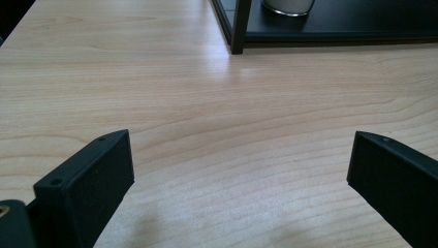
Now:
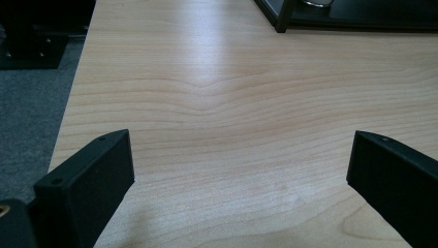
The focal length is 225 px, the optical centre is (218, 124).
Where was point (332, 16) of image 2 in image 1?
[306, 28]
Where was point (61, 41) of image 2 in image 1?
hidden
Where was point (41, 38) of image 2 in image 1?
hidden
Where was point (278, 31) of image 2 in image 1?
[233, 52]
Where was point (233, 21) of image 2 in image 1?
[180, 41]
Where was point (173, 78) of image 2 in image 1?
[68, 132]
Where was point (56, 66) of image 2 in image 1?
hidden
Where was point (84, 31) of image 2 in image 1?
hidden
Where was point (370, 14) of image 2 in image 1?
[357, 23]
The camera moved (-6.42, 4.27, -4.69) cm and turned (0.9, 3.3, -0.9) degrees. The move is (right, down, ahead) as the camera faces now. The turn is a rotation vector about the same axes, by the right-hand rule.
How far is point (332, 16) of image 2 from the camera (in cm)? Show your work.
In image 1: (306, 28)
Lens distortion: small
Without the rotation = (306, 28) rotated by (-0.9, -3.3, 0.9) degrees = (292, 35)
Parallax in x = 292 - 332 = -40 px
Pixels from centre = 292 - 218 = 74 px
Depth = (focal length * move right - pixels from centre * move ahead) / parallax = (225 * (-6.42) - 74 * (-4.69)) / (-40) = (-1444.5 - (-347.06)) / (-40) = -1097.44 / (-40) = 27.4 cm
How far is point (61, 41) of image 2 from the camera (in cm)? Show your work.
In image 1: hidden, so can't triangulate
Estimated depth ≈ 123.0 cm
